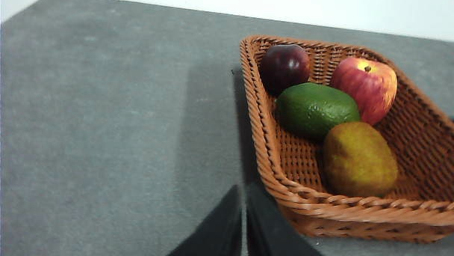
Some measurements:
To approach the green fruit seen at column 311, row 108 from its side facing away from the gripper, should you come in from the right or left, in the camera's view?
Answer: right
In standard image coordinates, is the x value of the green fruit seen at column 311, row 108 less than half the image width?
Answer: no
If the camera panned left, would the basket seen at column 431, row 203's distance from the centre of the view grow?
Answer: yes
